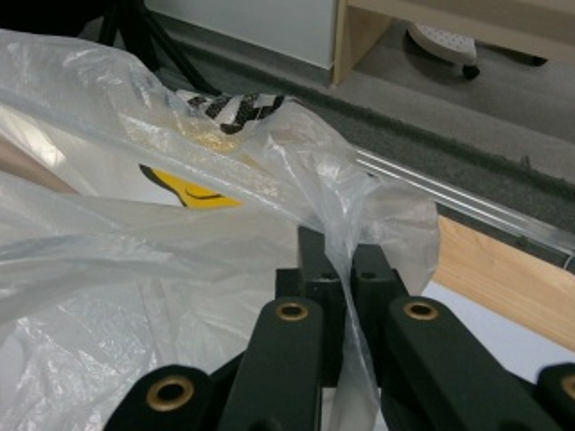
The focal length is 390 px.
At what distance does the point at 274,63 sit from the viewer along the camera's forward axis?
1.645 metres

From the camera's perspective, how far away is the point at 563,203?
1185 mm

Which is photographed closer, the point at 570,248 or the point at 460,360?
the point at 460,360

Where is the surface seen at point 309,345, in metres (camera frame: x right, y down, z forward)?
(0.004, 0.020, 0.061)

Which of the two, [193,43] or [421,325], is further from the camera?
[193,43]

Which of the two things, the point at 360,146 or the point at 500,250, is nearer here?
the point at 500,250

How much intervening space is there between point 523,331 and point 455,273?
0.080 meters

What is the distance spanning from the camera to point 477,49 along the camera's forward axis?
5.582 feet

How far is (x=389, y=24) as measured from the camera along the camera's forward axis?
5.947 ft

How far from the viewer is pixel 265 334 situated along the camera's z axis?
0.064 metres

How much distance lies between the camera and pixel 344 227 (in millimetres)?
105

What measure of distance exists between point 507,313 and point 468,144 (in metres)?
1.114

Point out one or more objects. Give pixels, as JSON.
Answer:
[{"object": "pale wooden handle", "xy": [2, 155]}]

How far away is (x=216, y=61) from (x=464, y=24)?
99.4 centimetres

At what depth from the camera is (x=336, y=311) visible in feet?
0.263

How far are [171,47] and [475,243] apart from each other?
4.505 ft

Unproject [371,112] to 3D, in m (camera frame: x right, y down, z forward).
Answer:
(0.315, -0.390, 1.468)

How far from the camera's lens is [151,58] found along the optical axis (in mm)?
1515
